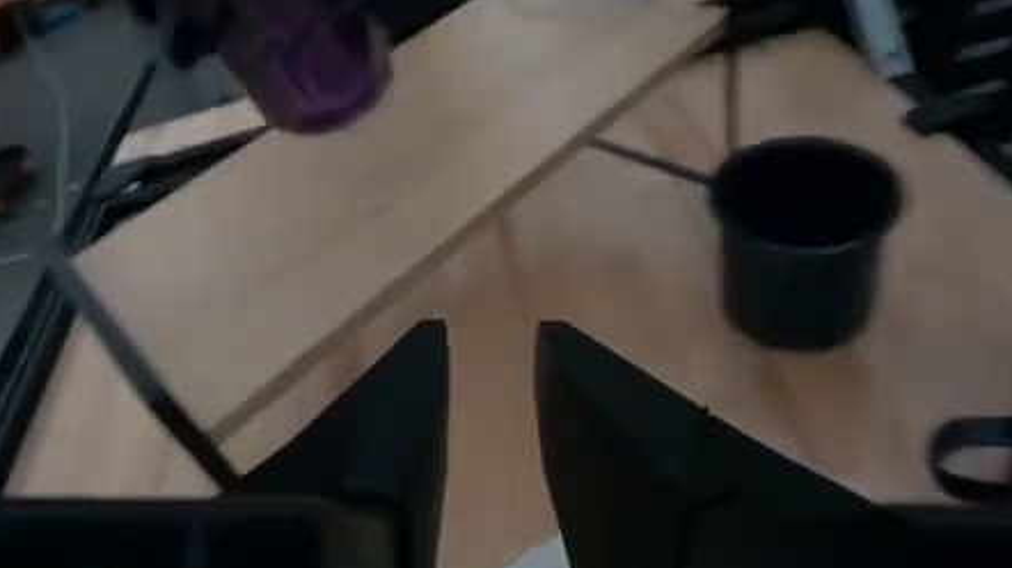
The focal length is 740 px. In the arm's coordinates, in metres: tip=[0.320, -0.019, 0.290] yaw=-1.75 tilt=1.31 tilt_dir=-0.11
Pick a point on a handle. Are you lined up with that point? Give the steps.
Handle: at (967, 434)
Spot straight below the gripper: below the picture
Offset right in the picture ≈ 0.161 m
Offset up in the picture ≈ 0.128 m
Picture right, in the arm's axes = (cos(yaw), sin(yaw)) = (cos(-1.75), sin(-1.75)) = (-0.178, -0.984)
Picture up, in the arm's axes = (-sin(yaw), cos(yaw)) = (0.984, -0.178)
Move = offset right × picture right + offset up × picture up = 0.161 × (-0.178, -0.984) + 0.128 × (0.984, -0.178) = (0.097, -0.181) m
Goal = tip + move = (0.320, -0.019) + (0.097, -0.181) = (0.417, -0.200) m
Length of the move = √(0.097² + (-0.181)²) = 0.205 m
Lined up (within 0.02 m)? 0.205 ≥ 0.02, so no
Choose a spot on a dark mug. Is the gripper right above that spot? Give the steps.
Dark mug: at (804, 191)
Spot straight below the gripper: below the picture
Offset right in the picture ≈ 0.164 m
Offset up in the picture ≈ 0.307 m
Picture right, in the arm's axes = (cos(yaw), sin(yaw)) = (cos(-1.75), sin(-1.75)) = (-0.178, -0.984)
Picture up, in the arm's axes = (-sin(yaw), cos(yaw)) = (0.984, -0.178)
Move = offset right × picture right + offset up × picture up = 0.164 × (-0.178, -0.984) + 0.307 × (0.984, -0.178) = (0.273, -0.216) m
Goal = tip + move = (0.320, -0.019) + (0.273, -0.216) = (0.593, -0.235) m
Length of the move = √(0.273² + (-0.216)²) = 0.348 m
Lined up (within 0.02 m)? 0.348 ≥ 0.02, so no
